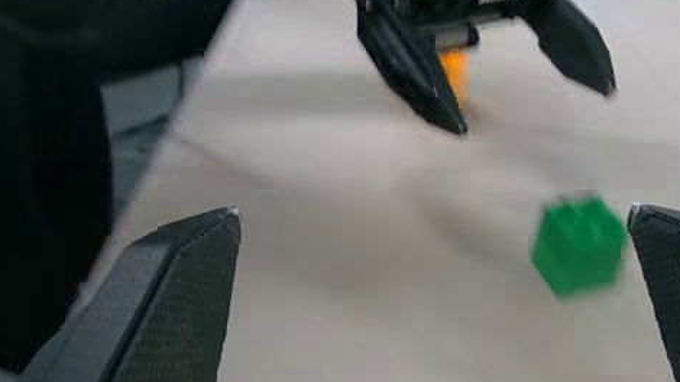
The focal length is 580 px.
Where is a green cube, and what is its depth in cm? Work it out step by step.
Location: (578, 253)
Edges: (567, 201), (590, 289)
Size in the image = √((590 - 567)² + (289 - 201)²) = 91 px
Real size ≈ 4.3 cm
Distance = focal length · real size / size in the image = 580 · 4.3 / 91 = 27.4 cm
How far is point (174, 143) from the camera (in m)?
0.353
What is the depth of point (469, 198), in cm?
32.6
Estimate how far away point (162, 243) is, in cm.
7.6
